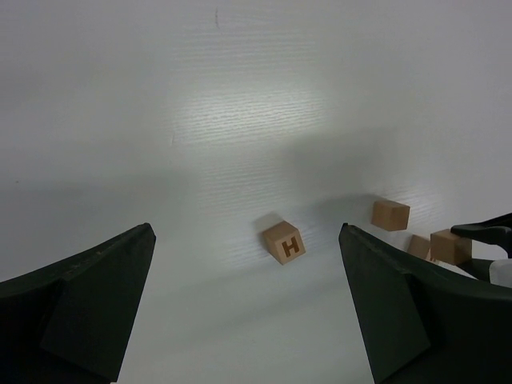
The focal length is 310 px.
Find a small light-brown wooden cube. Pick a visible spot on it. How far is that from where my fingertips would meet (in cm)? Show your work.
Where the fingertips would meet: pixel (244, 231), depth ≈ 14.9 cm
Small light-brown wooden cube: pixel (283, 240), depth ≈ 31.6 cm
Ahead = object depth − fingertip depth = 31.6 − 14.9 = 16.7 cm
Right of the fingertips ≈ 3.1 cm
Down from the fingertips ≈ 3.0 cm
Total distance = √(ahead² + right² + down²) = √(16.7² + 3.1² + 3.0²) = 17.2 cm
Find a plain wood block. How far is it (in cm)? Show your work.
Position in the image: (450, 248)
Opposite edges: (451, 233), (451, 264)
Size in the image = 264 − 233 = 31 px
Real size ≈ 3.4 cm
Depth = focal length × real size ÷ size in the image = 310 × 3.4 ÷ 31 = 34.0 cm
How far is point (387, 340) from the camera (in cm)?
9.5
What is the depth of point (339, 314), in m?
0.41
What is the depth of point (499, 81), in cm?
43.0
